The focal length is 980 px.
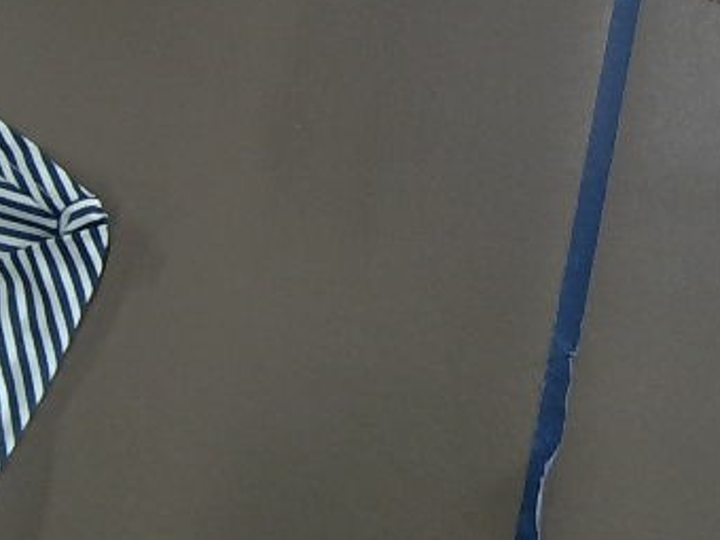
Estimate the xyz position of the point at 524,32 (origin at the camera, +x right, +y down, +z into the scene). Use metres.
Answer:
(0.064, -0.093, 0.374)

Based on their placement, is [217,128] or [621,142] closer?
[621,142]

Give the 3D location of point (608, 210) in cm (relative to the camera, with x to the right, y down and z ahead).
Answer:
(9.2, -2.2, 35.5)

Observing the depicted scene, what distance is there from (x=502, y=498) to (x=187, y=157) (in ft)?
0.578

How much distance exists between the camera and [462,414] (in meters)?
0.351

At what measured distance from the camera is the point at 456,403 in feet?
1.156

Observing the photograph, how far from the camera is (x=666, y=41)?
36.3 centimetres

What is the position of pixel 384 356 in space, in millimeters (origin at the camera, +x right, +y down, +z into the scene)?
(9, 31, 360)

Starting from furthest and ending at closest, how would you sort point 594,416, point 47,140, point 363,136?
1. point 47,140
2. point 363,136
3. point 594,416

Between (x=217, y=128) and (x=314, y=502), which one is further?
(x=217, y=128)

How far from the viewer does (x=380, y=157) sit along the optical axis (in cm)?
37.5

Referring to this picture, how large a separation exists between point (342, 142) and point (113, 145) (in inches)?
3.59

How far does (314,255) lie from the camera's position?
373 mm

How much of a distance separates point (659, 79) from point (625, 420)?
0.129m

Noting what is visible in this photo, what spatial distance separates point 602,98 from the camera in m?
0.363

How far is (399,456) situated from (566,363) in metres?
0.068

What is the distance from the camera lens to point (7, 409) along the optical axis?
1.249 feet

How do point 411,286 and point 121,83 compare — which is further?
point 121,83

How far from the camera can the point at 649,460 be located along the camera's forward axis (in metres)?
0.336

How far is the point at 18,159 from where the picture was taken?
0.399 metres

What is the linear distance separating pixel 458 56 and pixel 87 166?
0.152m

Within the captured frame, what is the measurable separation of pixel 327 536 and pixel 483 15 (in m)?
0.203

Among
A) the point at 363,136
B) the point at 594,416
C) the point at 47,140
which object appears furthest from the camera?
the point at 47,140
